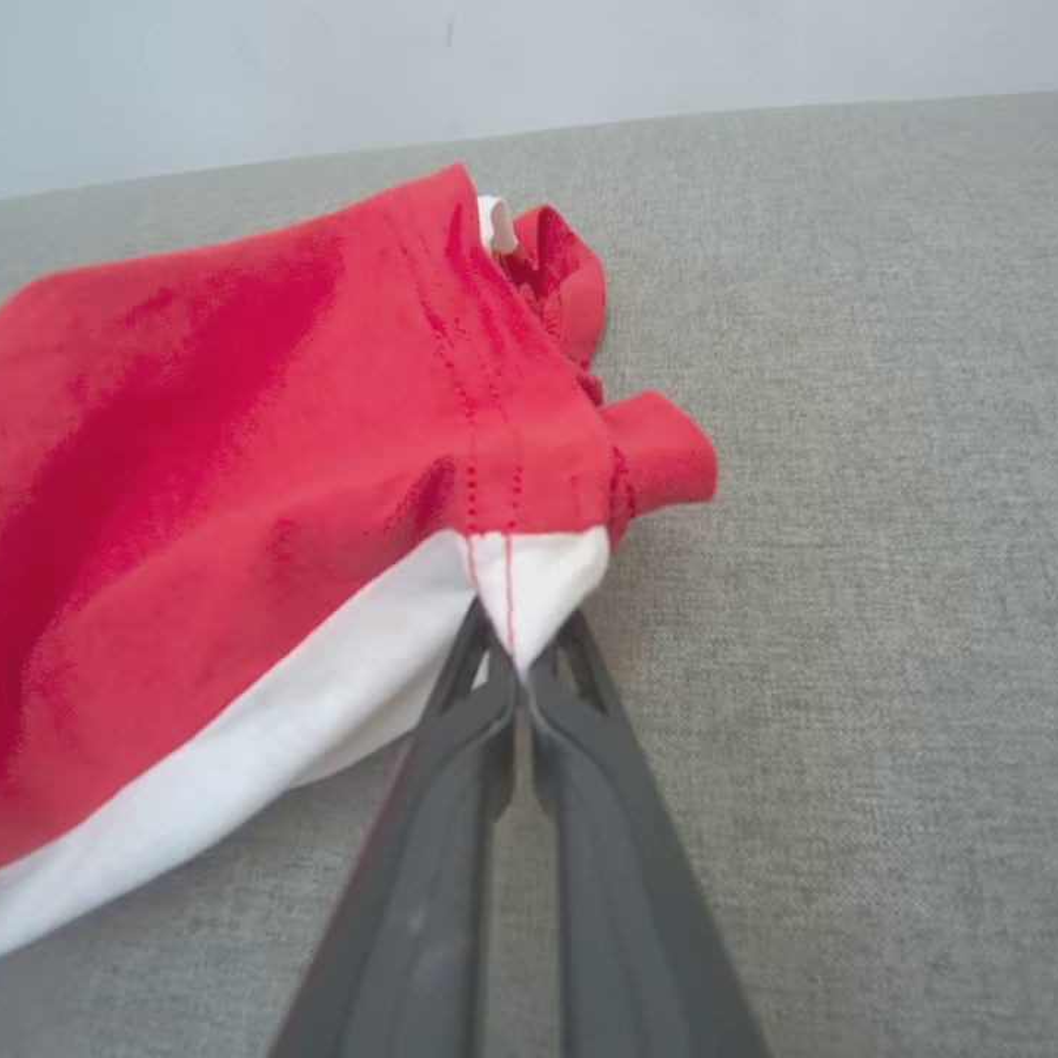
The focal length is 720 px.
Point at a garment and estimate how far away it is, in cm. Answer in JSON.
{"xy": [124, 531], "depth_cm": 11.5}
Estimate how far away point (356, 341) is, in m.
0.122
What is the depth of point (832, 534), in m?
0.147
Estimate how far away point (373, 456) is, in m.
0.109
